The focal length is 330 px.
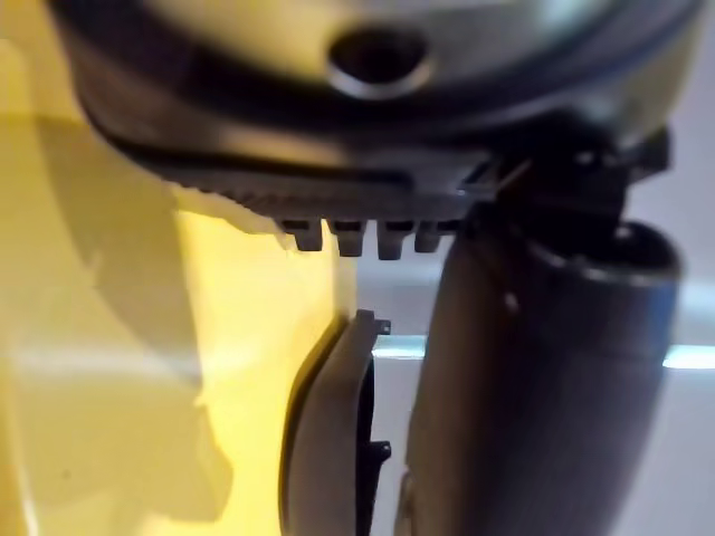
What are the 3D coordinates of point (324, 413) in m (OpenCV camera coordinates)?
(-0.025, 0.066, 0.175)

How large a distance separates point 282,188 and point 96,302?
51 millimetres

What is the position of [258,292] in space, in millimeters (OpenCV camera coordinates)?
(-48, 2, 142)

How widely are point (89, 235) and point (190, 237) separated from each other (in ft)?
0.100

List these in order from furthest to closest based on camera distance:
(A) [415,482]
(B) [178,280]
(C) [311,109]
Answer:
(B) [178,280] → (A) [415,482] → (C) [311,109]

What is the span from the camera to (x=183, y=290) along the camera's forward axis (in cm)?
9.9

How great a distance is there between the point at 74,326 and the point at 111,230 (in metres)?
0.023

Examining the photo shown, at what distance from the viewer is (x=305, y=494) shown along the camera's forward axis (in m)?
0.164

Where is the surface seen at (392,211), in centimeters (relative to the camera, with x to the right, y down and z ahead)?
(0.4, -1.6, 7.2)

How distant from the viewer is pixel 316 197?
0.066 m

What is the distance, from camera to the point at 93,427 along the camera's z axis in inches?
2.91

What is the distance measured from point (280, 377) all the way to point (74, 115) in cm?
12.9

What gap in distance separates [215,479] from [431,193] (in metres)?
0.122

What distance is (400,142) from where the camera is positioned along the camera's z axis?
0.156 feet

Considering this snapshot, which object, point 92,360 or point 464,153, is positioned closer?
point 464,153

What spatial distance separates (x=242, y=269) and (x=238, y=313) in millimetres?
17

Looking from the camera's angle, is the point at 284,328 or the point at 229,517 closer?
the point at 229,517

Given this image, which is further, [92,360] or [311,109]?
[92,360]

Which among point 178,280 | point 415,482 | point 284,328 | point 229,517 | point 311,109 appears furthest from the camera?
point 284,328

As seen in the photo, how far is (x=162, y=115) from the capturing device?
4.6cm

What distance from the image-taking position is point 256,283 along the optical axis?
0.458 ft

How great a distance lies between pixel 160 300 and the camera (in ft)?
0.299

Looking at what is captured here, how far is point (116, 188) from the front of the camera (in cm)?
7.7
